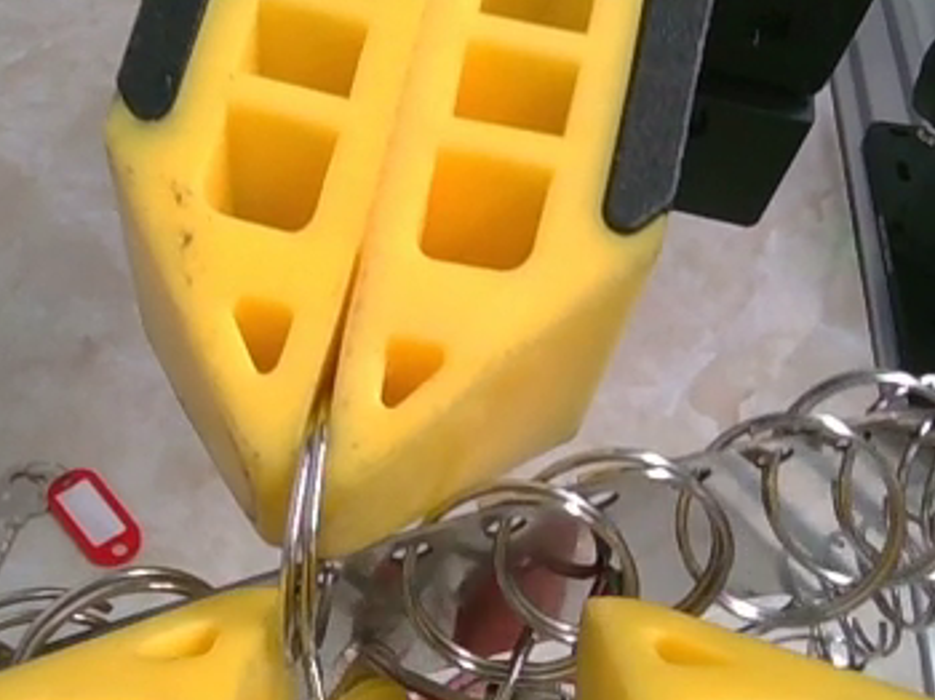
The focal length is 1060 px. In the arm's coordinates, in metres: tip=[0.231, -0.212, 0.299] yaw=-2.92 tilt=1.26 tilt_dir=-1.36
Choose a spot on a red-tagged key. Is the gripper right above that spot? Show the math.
Red-tagged key: at (84, 506)
Where the gripper would land: below the picture
Error right in the picture ≈ -0.131 m
Error up in the picture ≈ 0.188 m
Picture right, in the arm's axes = (cos(yaw), sin(yaw)) = (cos(-2.92), sin(-2.92)) = (-0.976, -0.220)
Picture up, in the arm's axes = (-sin(yaw), cos(yaw)) = (0.220, -0.976)
Move = error right × picture right + error up × picture up = -0.131 × (-0.976, -0.220) + 0.188 × (0.220, -0.976) = (0.169, -0.155) m
Target = tip + move = (0.231, -0.212) + (0.169, -0.155) = (0.400, -0.367) m
Length of the move = √(0.169² + (-0.155)²) = 0.229 m
Lined up (within 0.02 m)? 0.229 ≥ 0.02, so no
